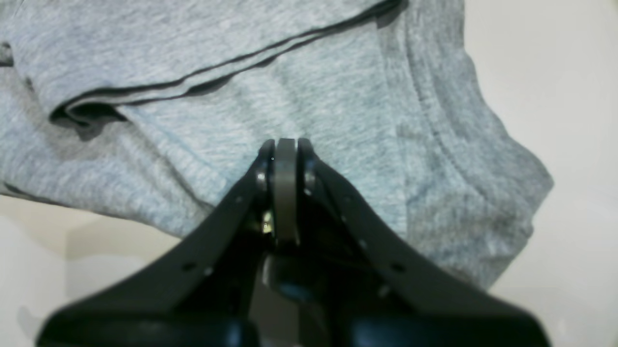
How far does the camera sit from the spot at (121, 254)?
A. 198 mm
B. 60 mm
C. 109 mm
C.
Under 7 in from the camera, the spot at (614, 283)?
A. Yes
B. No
A.
